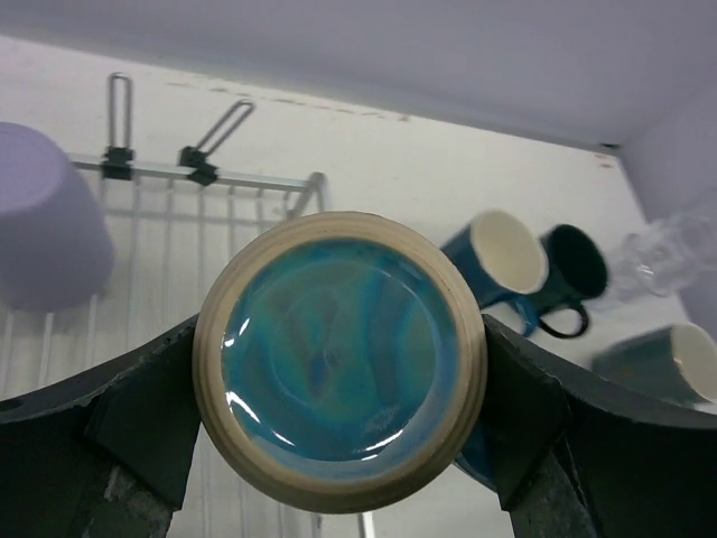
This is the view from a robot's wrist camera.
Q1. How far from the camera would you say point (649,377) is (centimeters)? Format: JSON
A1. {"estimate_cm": 45.3}

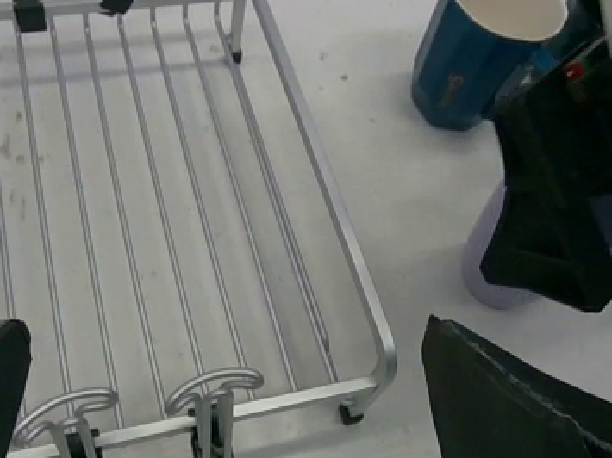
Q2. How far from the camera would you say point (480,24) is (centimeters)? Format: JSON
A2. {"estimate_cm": 44.5}

